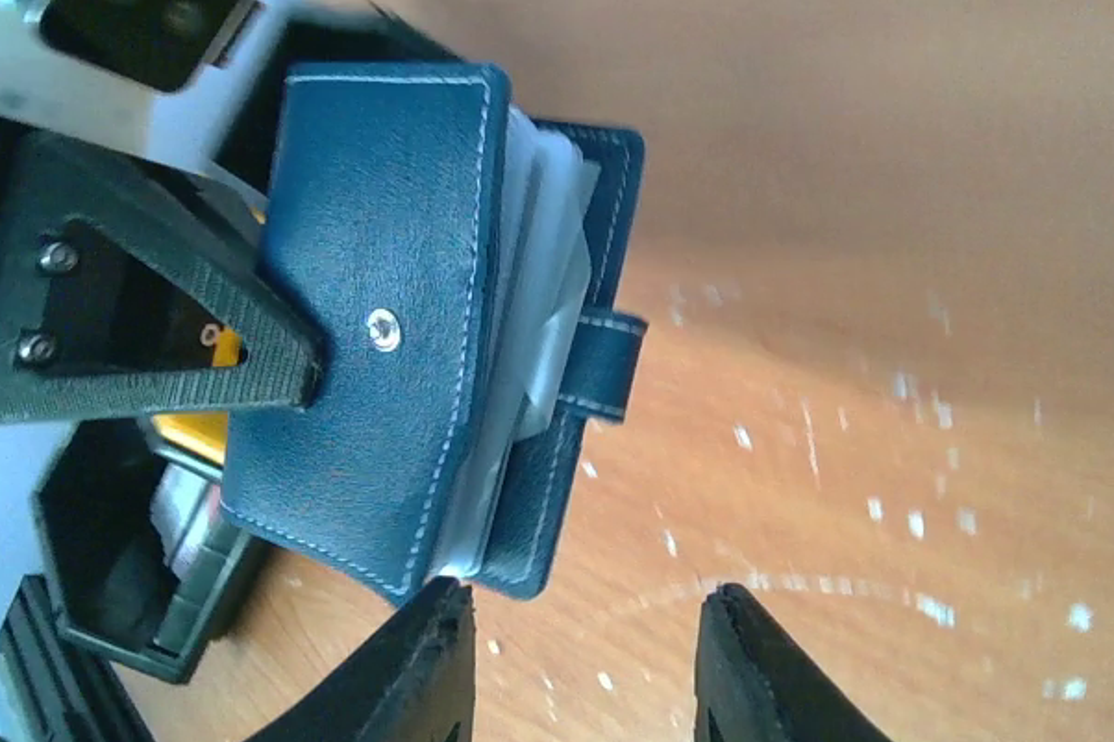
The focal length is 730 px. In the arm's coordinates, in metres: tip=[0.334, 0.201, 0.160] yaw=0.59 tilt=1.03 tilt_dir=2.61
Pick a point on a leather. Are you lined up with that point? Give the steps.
Leather: pixel (391, 154)
Where the gripper would land if lowered straight down: (911, 639)
Error right in the picture ≈ -0.039 m
Error up in the picture ≈ 0.085 m
Picture right, in the arm's axes = (cos(yaw), sin(yaw)) = (cos(0.59), sin(0.59)) = (0.831, 0.556)
Picture up, in the arm's axes = (-sin(yaw), cos(yaw)) = (-0.556, 0.831)
Move = error right × picture right + error up × picture up = -0.039 × (0.831, 0.556) + 0.085 × (-0.556, 0.831) = (-0.080, 0.049) m
Target = tip + move = (0.334, 0.201) + (-0.080, 0.049) = (0.254, 0.250) m
Distance to move = √((-0.080)² + 0.049²) = 0.094 m
Lined up (within 0.02 m)? 0.094 ≥ 0.02, so no
